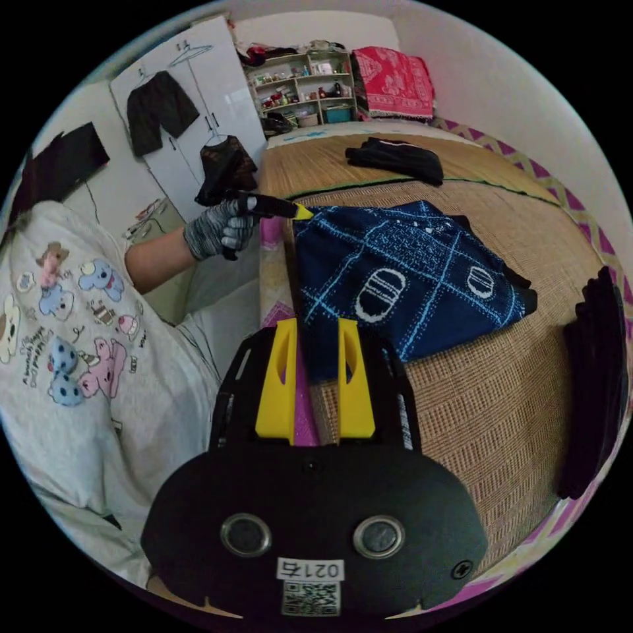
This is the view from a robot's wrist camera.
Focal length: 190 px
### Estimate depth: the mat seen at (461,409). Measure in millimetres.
Roughly 178 millimetres.

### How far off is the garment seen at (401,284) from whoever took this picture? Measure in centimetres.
Roughly 26 centimetres.

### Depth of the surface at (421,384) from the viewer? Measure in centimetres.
Roughly 21 centimetres.

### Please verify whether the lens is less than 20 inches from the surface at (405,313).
Yep.

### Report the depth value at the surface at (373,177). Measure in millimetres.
Roughly 461 millimetres.

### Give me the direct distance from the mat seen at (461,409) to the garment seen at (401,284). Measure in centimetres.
Roughly 19 centimetres.

